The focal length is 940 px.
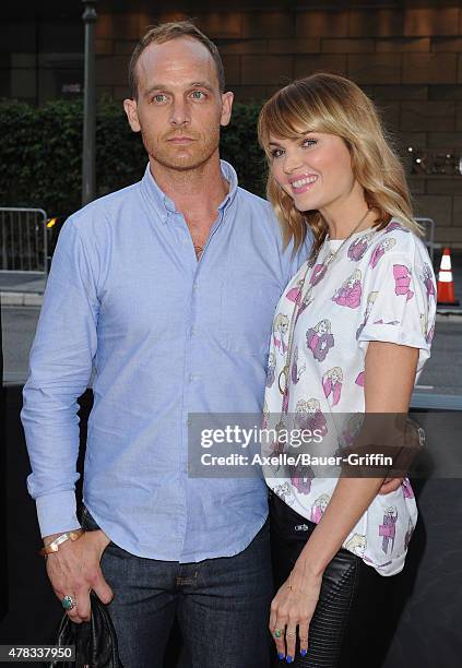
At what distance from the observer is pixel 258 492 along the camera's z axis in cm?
213

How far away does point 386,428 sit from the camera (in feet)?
6.03

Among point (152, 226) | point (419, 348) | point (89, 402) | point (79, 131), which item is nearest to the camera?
point (419, 348)

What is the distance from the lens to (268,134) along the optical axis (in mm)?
2068

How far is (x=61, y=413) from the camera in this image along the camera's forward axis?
6.82 ft

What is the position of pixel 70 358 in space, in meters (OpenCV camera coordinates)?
(-0.35, 0.05, 2.05)

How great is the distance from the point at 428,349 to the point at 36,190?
49.2 feet

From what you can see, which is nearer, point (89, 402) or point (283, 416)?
point (283, 416)

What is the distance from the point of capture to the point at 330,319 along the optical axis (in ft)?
6.15

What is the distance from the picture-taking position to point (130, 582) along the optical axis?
6.64 ft

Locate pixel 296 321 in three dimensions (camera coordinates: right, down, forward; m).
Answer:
(0.14, -0.03, 1.97)

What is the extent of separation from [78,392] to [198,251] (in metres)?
0.42

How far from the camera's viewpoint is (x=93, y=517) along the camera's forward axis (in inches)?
82.6

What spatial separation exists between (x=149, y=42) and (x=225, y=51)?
21812 millimetres

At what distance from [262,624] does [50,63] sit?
23.8m

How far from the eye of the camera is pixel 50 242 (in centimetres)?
1425

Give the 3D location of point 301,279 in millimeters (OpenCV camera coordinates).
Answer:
(156, -119, 2070)

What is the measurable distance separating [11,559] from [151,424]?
0.88m

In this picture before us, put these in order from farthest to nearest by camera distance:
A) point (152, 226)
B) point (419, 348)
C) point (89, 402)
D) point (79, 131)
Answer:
point (79, 131)
point (89, 402)
point (152, 226)
point (419, 348)

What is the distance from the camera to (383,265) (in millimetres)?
1810

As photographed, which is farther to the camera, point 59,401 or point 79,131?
point 79,131

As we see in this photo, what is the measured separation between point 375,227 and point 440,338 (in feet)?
30.0
